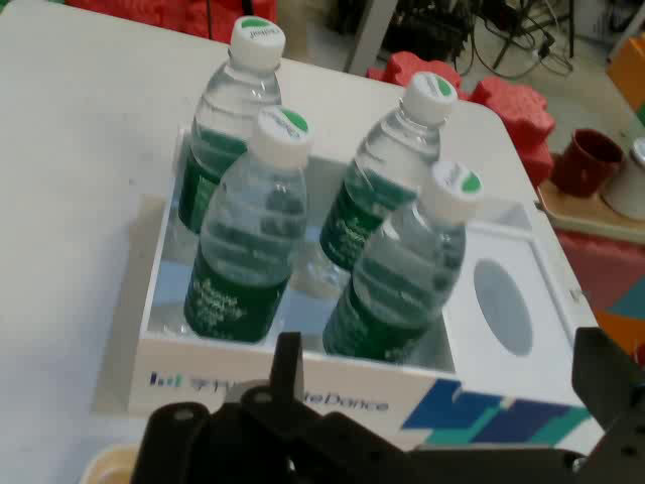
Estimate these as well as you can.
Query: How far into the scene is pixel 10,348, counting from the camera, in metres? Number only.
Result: 0.385
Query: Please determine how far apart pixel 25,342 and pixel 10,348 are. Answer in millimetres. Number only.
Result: 9
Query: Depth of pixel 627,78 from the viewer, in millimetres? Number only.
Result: 2172
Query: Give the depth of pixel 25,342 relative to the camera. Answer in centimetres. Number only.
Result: 39.1
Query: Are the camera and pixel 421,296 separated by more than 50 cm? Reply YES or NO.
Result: NO
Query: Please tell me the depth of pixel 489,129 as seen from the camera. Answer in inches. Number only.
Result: 29.7
